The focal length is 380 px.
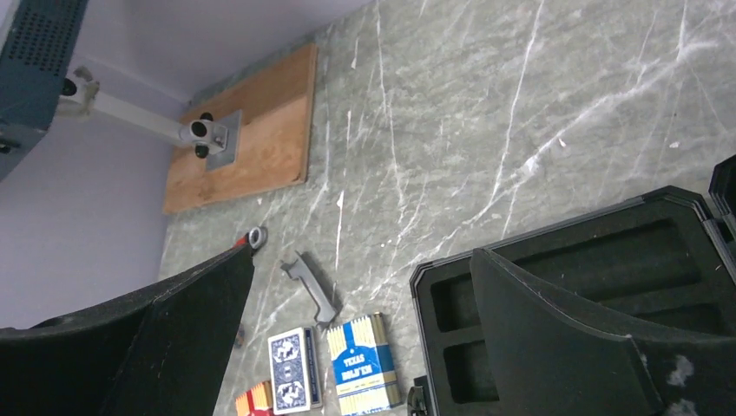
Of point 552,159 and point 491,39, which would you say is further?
point 491,39

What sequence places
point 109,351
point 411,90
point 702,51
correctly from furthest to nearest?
point 411,90 > point 702,51 > point 109,351

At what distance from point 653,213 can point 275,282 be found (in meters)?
0.442

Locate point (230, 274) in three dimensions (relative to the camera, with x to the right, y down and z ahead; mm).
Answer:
(-49, 23, 127)

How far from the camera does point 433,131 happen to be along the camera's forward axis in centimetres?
41.2

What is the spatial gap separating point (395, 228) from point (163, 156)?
67.0 centimetres

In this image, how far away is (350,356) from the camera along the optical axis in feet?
1.290

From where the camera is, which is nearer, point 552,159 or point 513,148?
point 552,159

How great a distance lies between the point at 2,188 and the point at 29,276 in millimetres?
159

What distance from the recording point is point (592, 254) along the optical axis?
0.872 ft

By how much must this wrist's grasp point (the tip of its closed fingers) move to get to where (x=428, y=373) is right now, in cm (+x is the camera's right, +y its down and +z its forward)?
(4.8, 11.5, 15.0)

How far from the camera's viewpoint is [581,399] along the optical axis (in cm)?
7.0

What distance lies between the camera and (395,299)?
0.397m

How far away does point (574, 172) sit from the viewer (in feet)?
1.028

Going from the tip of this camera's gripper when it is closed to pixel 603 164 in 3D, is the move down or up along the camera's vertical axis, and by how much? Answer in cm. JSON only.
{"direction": "up", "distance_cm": 5.3}

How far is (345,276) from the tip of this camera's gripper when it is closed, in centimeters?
30.7

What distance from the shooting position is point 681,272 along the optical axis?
234 mm

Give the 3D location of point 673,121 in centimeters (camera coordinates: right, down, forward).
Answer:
(22.2, -6.3, 27.7)

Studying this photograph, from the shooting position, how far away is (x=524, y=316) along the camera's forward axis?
96mm

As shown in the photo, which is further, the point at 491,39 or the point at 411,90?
the point at 411,90

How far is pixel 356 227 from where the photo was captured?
0.453 meters

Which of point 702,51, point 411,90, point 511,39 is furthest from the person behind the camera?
point 411,90

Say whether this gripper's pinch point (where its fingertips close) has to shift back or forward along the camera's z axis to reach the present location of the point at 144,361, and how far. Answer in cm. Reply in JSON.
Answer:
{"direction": "back", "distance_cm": 6.9}

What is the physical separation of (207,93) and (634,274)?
0.823 metres

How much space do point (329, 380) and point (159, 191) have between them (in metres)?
0.632

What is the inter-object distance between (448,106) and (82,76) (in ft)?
1.740

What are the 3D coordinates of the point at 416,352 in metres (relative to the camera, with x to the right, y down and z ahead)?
(0.041, 0.144, 0.370)
